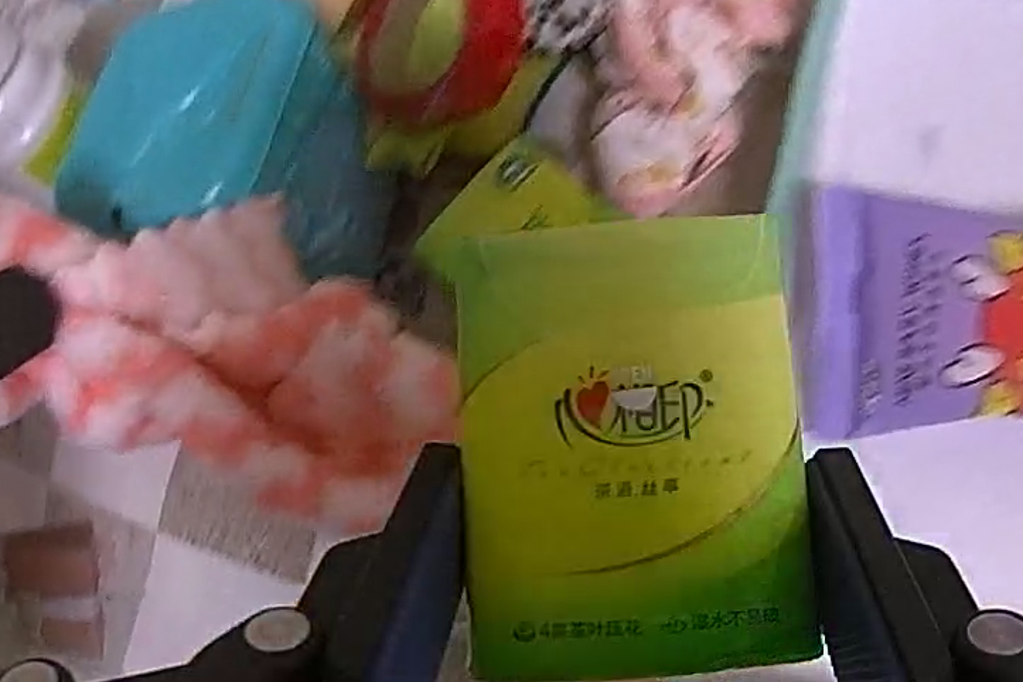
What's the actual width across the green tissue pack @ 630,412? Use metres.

Roughly 0.043 m.

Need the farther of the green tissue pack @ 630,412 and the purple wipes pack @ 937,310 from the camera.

The purple wipes pack is further away.

